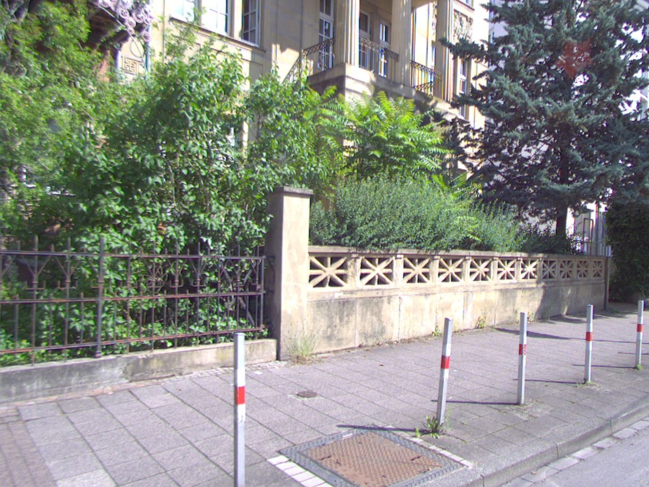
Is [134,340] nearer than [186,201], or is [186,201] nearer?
[134,340]

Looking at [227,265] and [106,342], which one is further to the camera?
[227,265]

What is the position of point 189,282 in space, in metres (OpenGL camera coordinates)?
(-1.55, -0.44, -6.19)

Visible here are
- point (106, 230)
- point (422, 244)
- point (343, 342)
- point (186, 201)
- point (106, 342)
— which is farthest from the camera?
point (422, 244)

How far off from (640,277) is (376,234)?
11466 mm

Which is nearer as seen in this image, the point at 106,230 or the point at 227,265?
the point at 106,230

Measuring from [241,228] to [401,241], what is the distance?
8.59 ft

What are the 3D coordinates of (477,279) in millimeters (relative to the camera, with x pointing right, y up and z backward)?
(2775, -627, -9344)

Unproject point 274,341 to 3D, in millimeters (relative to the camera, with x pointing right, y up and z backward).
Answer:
(-603, -1143, -6390)

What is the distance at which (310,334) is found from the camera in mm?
6718

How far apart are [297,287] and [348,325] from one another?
1079mm

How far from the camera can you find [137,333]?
560cm

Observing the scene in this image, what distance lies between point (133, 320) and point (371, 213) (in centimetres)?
351

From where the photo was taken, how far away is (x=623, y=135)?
37.9 ft

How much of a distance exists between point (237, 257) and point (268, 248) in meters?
0.41

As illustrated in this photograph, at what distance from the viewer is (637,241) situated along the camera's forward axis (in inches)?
589

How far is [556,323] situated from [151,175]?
825 cm

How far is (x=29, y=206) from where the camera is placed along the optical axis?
7102 mm

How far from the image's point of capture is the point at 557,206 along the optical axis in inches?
464

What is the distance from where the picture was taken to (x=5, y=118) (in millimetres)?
7554

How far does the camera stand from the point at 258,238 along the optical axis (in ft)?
21.3

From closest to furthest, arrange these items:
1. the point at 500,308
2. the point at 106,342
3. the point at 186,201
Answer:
the point at 106,342 < the point at 186,201 < the point at 500,308

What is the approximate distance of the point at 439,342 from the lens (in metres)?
7.79
